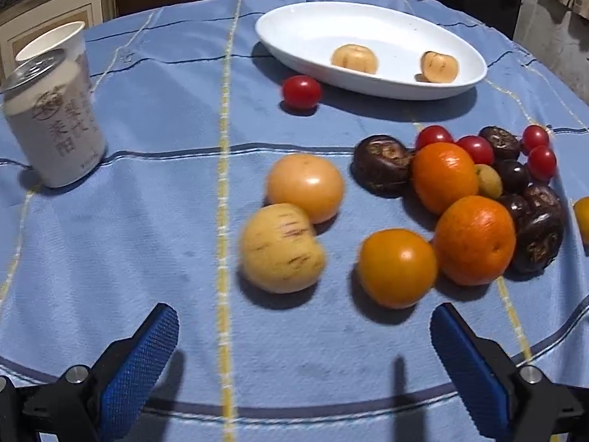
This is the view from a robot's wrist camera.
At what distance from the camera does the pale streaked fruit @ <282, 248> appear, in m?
0.134 m.
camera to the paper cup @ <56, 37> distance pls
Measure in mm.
196 mm.
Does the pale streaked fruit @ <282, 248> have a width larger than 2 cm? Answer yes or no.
Yes.
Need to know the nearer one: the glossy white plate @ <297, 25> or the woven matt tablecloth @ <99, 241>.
The woven matt tablecloth.
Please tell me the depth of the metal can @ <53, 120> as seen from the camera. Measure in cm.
15.3 cm.
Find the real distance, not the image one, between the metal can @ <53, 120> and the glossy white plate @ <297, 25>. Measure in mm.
303 mm.
